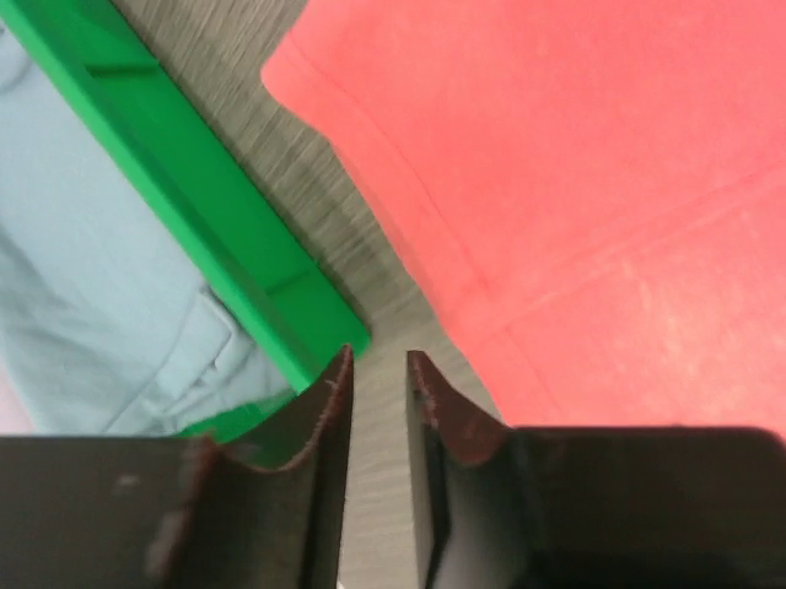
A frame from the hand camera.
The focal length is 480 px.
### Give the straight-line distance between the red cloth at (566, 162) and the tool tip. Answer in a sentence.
The gap is 9.3cm.

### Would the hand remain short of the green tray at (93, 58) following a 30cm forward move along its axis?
no

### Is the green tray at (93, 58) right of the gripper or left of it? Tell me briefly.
Left, judging by the image.

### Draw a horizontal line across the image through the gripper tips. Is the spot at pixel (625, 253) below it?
No.

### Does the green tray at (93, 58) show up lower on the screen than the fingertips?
No.

